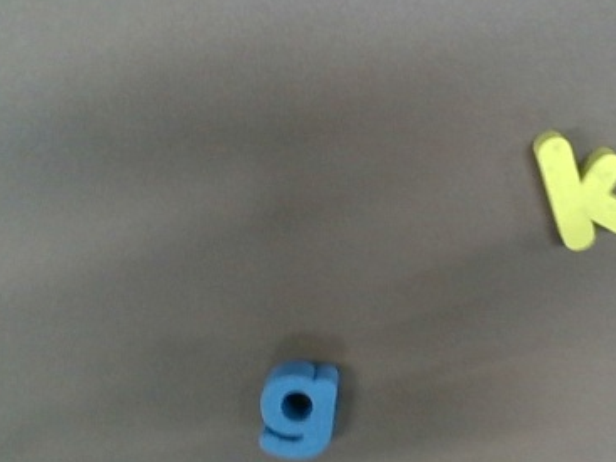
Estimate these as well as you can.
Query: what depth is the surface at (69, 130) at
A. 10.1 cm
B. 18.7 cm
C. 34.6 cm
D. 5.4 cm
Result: B
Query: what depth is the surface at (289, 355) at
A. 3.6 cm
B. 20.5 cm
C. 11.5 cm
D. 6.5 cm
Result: B
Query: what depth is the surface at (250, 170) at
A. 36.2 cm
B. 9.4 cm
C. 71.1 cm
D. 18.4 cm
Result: D
